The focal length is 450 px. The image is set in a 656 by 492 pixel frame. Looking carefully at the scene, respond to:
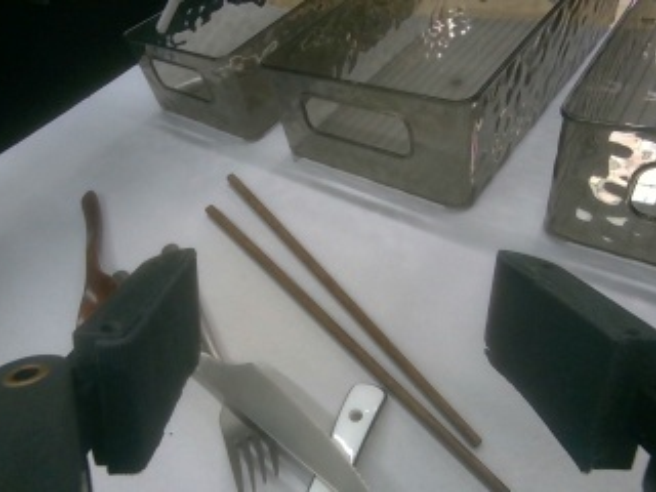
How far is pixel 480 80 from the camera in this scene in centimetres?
36.3

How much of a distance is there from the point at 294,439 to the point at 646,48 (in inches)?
14.82

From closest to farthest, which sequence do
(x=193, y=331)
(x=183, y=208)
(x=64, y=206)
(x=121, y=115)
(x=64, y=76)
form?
(x=193, y=331), (x=183, y=208), (x=64, y=206), (x=121, y=115), (x=64, y=76)

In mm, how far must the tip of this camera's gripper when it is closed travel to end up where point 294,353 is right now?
136

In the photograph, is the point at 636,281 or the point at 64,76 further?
the point at 64,76

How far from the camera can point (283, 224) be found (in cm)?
30.3

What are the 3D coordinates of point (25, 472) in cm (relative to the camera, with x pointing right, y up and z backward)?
(-3.2, -2.4, -4.5)

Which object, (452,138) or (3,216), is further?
(3,216)

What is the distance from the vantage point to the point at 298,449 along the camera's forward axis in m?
0.19

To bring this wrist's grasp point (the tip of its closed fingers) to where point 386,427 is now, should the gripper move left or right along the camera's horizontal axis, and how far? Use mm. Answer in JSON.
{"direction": "right", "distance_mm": 24}

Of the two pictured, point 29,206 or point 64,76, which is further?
point 64,76

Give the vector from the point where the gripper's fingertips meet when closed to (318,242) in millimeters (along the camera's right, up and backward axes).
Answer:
(-9, 9, -173)

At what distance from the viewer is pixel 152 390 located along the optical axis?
7.2 centimetres

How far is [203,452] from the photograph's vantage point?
21.1 cm

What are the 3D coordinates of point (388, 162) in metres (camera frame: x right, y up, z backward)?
(0.038, 0.053, -0.286)

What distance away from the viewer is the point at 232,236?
0.30m

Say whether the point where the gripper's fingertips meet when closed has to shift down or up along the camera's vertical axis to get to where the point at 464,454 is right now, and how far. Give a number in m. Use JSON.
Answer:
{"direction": "down", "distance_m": 0.080}

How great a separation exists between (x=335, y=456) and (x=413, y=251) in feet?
0.41

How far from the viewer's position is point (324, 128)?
1.182ft

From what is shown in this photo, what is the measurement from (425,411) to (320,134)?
0.631 feet

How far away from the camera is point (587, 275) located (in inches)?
9.13

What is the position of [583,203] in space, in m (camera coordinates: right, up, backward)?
(0.124, 0.021, -0.224)

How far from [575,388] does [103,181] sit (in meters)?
0.40

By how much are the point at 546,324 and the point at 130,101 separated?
0.51 meters

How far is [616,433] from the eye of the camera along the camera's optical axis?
7.1 cm

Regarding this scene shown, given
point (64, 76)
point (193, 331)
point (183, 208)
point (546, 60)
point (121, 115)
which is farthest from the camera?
point (64, 76)

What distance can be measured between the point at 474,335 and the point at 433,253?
0.185 feet
